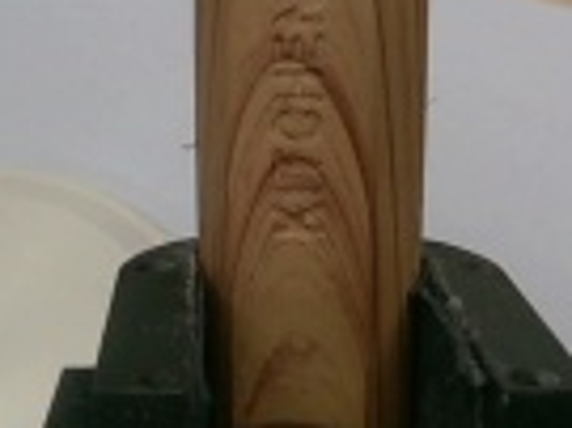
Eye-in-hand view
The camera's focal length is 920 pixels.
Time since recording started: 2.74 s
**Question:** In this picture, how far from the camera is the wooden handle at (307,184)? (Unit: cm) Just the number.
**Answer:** 9.3

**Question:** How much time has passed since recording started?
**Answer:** 2.74 seconds have passed since recording started.

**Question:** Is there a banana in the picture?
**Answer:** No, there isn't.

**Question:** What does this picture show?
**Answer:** A piece of wood with visible grain and stamped lettering sits between two dark gripper jaws, against a pale background.

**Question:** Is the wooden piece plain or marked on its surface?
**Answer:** Marked with stamped letters

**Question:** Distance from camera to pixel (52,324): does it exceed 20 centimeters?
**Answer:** yes

